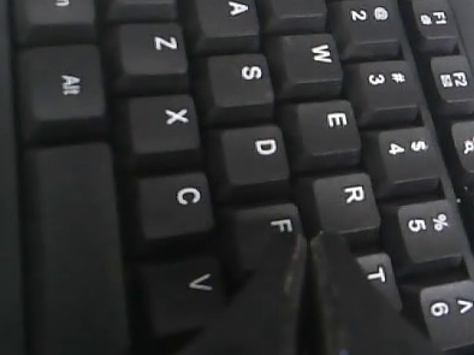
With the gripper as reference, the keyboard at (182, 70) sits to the left.
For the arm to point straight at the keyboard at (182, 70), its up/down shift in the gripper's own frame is 4.1 cm up.
